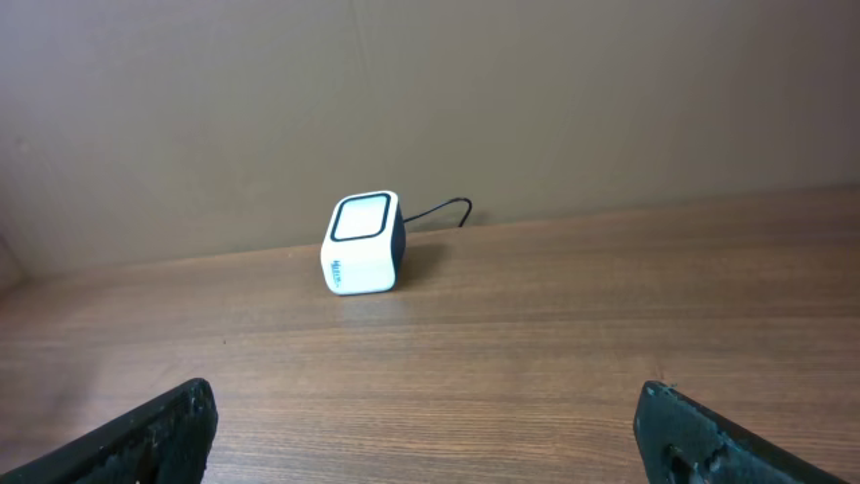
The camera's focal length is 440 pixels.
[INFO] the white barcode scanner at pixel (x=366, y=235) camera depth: 52.4 cm
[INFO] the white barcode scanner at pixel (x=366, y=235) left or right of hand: left
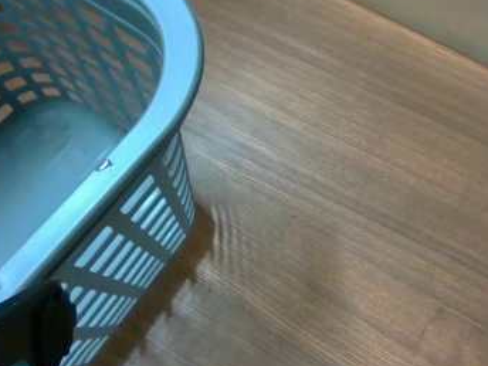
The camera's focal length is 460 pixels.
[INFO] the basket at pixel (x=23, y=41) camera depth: 41.1 cm
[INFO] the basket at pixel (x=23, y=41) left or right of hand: left
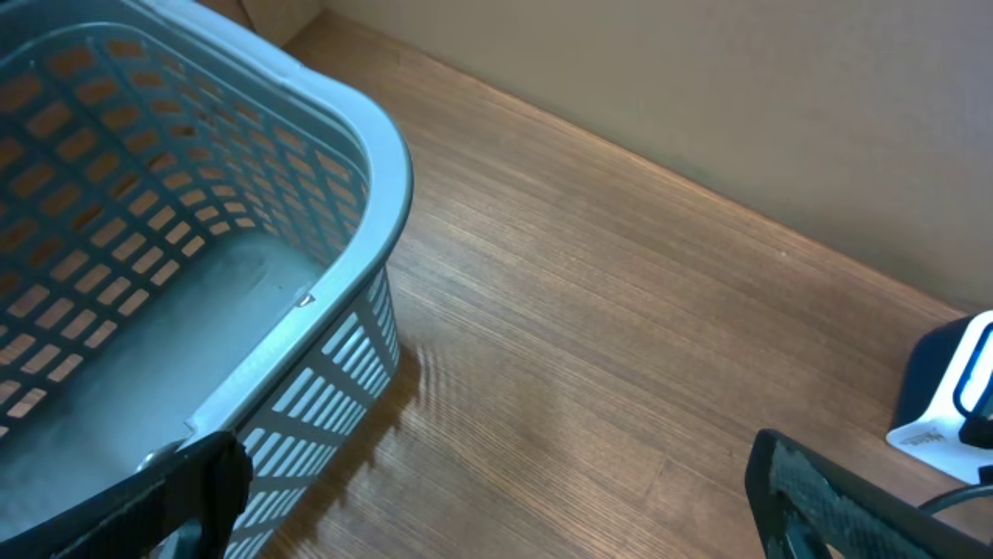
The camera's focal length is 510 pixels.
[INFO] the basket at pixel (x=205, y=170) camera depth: 42.0 cm
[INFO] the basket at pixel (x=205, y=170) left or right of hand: left
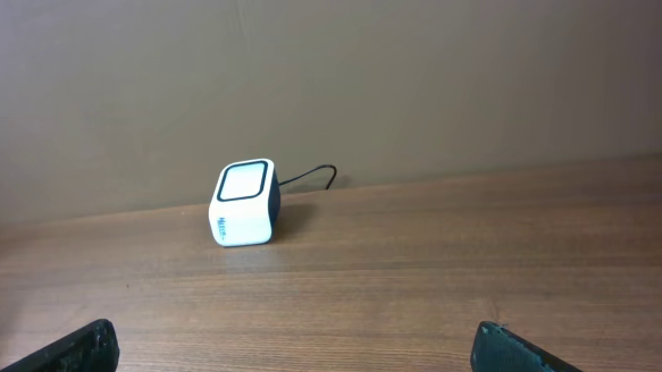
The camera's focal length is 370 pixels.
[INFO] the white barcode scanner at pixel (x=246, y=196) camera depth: 52.4 cm
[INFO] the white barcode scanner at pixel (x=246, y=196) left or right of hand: left
